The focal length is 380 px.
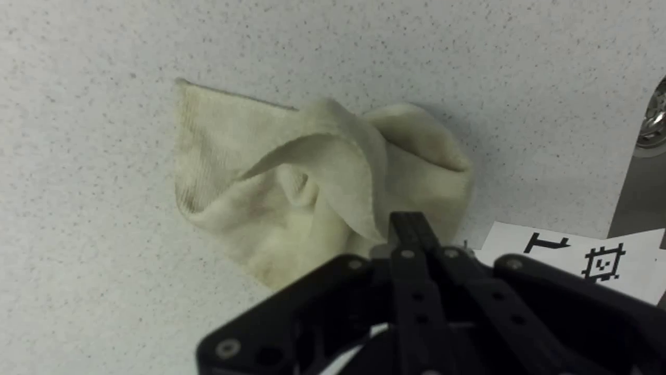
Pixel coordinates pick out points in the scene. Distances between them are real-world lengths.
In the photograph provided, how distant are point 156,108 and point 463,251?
0.196 meters

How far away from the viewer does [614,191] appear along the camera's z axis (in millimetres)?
310

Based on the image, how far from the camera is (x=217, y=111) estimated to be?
0.235 metres

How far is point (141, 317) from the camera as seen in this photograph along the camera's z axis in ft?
0.969

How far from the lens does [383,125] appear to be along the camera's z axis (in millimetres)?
226

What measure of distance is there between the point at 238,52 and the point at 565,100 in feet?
0.733

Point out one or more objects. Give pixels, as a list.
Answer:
- crumpled towel (338, 177)

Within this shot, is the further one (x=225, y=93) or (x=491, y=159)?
(x=491, y=159)

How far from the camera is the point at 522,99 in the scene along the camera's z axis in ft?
0.860

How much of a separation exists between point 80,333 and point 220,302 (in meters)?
0.108

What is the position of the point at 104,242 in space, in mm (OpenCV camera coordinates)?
(-159, 38, 264)

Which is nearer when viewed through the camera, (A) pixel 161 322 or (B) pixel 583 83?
(B) pixel 583 83

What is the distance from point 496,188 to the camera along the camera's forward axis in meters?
0.291

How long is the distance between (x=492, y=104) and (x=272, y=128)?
150 mm

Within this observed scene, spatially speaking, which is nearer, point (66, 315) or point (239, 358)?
point (239, 358)

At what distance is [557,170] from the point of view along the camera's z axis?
0.292m

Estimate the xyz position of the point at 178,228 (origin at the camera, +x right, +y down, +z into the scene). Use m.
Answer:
(-0.109, 0.028, 0.268)

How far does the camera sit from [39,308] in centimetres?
28.0
